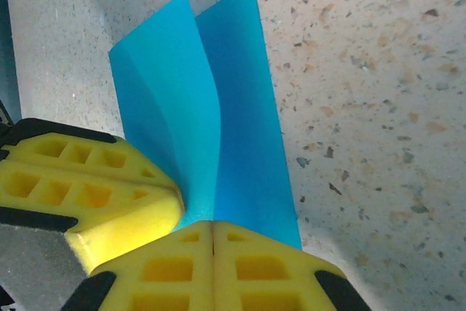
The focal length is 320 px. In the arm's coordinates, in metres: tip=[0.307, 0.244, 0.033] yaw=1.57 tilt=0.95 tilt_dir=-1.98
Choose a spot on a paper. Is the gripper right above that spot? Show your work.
Paper: at (224, 124)
Going straight down, the gripper lands at: (268, 215)
Gap right in the image ≈ -0.020 m
Gap up in the image ≈ 0.029 m
Image right, in the arm's axes = (cos(yaw), sin(yaw)) = (cos(1.57), sin(1.57)) = (0.001, 1.000)
Image up, in the arm's axes = (-sin(yaw), cos(yaw)) = (-1.000, 0.001)
Move = gap right × image right + gap up × image up = -0.020 × (0.001, 1.000) + 0.029 × (-1.000, 0.001) = (-0.029, -0.020) m
Goal = tip + move = (0.307, 0.244) + (-0.029, -0.020) = (0.278, 0.224) m
Length of the move = √((-0.029)² + (-0.020)²) = 0.035 m
Lined up (within 0.02 m)? 0.035 ≥ 0.02, so no
